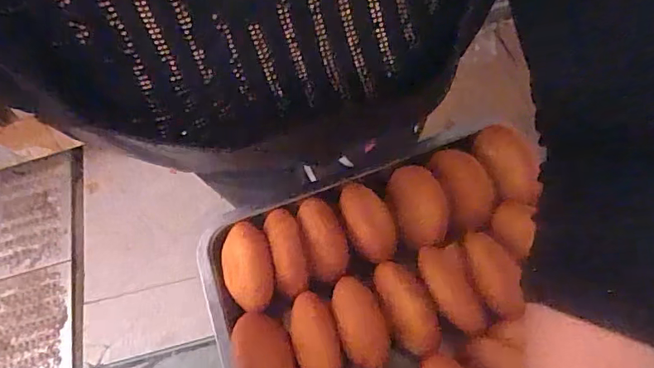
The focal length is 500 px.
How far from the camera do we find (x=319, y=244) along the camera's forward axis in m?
0.453

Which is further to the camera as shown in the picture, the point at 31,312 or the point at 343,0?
the point at 31,312

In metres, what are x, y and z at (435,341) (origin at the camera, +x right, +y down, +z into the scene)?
(0.091, 0.132, 0.417)

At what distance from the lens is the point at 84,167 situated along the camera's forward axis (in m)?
1.469

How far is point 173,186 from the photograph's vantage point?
146.0 cm

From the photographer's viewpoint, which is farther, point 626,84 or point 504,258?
point 504,258

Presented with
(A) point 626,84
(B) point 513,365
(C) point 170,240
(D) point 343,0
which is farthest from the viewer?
(C) point 170,240

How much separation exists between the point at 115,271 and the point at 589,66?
1.334m

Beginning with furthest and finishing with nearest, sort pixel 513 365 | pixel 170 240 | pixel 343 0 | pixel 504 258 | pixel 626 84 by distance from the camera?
pixel 170 240 > pixel 504 258 > pixel 513 365 > pixel 626 84 > pixel 343 0

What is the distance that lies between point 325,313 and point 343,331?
0.069 feet

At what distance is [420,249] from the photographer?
17.66 inches

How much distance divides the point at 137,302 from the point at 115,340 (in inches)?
4.16

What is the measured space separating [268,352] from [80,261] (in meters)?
1.126

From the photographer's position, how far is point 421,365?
16.20 inches

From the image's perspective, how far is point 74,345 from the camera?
1.255 meters

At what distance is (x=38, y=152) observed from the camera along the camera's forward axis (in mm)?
1429

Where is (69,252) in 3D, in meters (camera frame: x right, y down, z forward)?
(-0.707, 0.188, 1.363)

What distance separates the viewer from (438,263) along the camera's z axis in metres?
0.436

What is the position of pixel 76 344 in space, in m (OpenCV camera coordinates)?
(-0.635, 0.406, 1.256)

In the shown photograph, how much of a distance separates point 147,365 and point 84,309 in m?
0.936

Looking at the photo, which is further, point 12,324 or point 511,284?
point 12,324

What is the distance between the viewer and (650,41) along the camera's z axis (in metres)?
0.257
